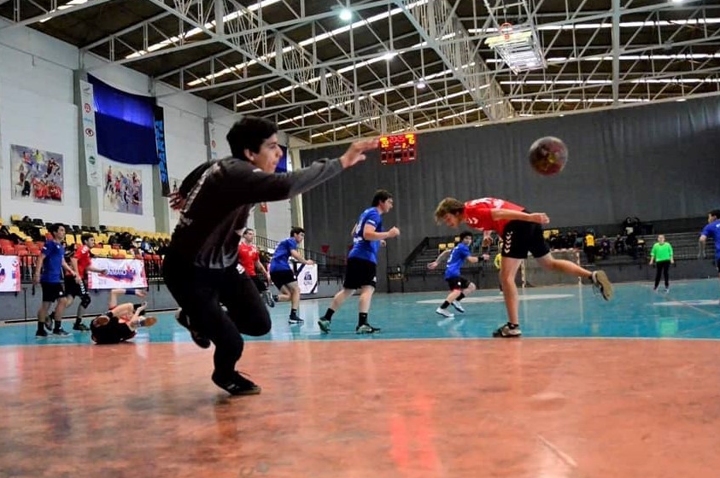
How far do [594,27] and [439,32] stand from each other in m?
6.75

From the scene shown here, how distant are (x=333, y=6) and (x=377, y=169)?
13592 mm

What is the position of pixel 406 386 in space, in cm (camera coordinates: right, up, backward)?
(24, -77, -333)

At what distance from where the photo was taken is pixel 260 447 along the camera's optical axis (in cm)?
217

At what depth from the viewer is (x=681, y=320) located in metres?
6.72

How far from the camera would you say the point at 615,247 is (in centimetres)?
2931

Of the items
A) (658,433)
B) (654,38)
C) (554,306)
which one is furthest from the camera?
(654,38)

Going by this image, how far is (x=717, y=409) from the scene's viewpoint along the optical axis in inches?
95.2

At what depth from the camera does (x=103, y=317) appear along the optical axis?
751cm

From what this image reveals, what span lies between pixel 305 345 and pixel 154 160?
834 inches

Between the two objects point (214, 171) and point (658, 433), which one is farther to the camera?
point (214, 171)

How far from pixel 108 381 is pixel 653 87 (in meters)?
36.3

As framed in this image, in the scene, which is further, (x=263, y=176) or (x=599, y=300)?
(x=599, y=300)

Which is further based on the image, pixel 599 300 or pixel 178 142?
pixel 178 142

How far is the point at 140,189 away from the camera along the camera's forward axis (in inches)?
989

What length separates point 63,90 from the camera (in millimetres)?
22038

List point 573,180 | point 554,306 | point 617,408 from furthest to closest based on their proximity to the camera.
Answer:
point 573,180 > point 554,306 > point 617,408

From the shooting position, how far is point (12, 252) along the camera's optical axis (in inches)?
636

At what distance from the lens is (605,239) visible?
29424 millimetres

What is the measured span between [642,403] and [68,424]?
241 centimetres

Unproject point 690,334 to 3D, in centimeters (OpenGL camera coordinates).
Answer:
(278, -80, -532)

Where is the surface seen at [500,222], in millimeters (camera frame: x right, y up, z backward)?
(1367, 163, -6187)

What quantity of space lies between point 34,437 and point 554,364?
2827 mm
